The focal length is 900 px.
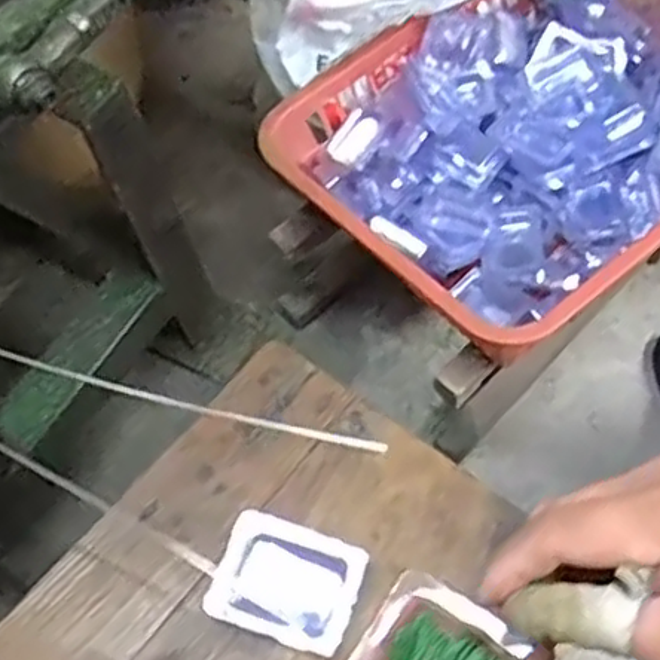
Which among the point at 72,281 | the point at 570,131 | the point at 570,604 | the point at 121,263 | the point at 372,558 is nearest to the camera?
the point at 570,604

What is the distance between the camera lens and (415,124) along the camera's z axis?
0.949 metres

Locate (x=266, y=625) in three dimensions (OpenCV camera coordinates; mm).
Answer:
(-38, 182, 558)

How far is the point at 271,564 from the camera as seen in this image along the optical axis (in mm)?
568

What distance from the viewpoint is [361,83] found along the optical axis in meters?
0.981

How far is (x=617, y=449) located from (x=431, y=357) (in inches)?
10.66

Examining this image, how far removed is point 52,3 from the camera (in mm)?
719

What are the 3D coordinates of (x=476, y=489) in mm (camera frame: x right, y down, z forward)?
(101, 110, 607)

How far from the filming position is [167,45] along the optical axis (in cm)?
147.1

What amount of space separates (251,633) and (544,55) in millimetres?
720

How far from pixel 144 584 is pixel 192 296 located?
573 mm

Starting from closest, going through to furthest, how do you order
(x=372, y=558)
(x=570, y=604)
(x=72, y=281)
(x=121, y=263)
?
(x=570, y=604)
(x=372, y=558)
(x=121, y=263)
(x=72, y=281)

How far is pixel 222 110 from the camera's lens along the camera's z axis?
1492mm

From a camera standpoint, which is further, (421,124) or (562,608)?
(421,124)

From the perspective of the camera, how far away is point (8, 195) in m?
1.141

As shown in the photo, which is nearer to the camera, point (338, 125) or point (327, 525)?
point (327, 525)

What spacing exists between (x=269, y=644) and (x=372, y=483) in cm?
12.8

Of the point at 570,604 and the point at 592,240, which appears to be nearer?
the point at 570,604

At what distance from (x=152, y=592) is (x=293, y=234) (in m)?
0.541

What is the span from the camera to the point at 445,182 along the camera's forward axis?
0.979 metres

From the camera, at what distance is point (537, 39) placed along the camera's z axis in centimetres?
103.4

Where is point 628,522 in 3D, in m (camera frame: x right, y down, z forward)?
(0.092, 0.060, 0.270)

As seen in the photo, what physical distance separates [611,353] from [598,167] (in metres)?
0.310
